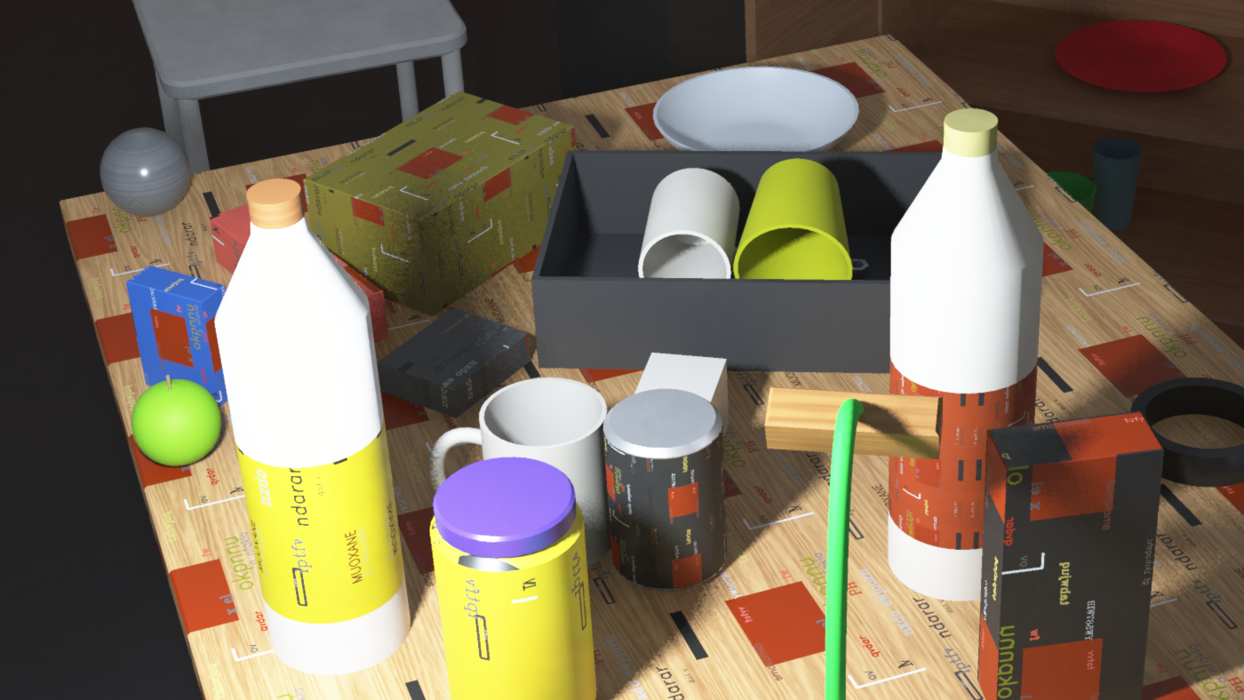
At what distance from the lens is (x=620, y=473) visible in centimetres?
140.9

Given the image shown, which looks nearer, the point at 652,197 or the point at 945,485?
the point at 945,485

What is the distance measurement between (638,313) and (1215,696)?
0.507 meters

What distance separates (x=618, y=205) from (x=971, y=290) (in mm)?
561

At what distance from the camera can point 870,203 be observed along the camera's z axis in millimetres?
1795

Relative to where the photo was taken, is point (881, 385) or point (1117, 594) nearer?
point (1117, 594)

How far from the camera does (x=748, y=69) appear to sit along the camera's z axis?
6.575 feet

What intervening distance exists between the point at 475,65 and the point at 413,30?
975 millimetres

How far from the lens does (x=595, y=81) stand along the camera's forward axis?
3.626 metres

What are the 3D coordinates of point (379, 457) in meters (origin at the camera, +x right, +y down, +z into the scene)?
(-0.142, 0.063, 1.345)

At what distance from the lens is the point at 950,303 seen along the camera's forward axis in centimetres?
131.1

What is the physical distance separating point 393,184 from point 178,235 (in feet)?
0.750

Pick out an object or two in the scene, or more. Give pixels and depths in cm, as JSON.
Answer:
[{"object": "bottle", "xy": [960, 350], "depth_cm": 132.6}, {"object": "jar", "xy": [513, 583], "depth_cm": 126.3}]

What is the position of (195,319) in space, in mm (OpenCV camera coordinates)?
(-302, -22, 1620)

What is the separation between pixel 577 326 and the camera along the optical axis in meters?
1.654

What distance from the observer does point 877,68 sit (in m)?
2.071

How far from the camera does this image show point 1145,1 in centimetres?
305.7

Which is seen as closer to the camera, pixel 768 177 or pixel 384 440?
pixel 384 440
